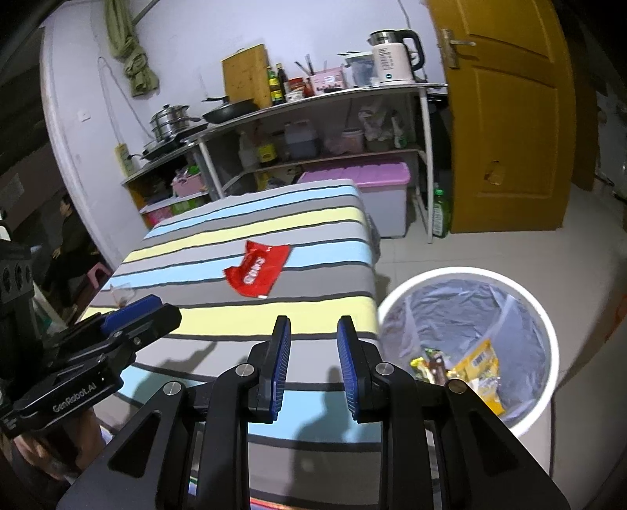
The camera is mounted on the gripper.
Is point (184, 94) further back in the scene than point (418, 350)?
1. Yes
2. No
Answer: 1. Yes
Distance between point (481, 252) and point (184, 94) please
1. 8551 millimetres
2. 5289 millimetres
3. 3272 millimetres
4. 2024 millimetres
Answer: 4. 2024 millimetres
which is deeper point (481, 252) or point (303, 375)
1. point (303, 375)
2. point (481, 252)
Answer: 2. point (481, 252)
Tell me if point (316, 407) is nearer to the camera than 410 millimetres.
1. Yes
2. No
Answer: 1. Yes
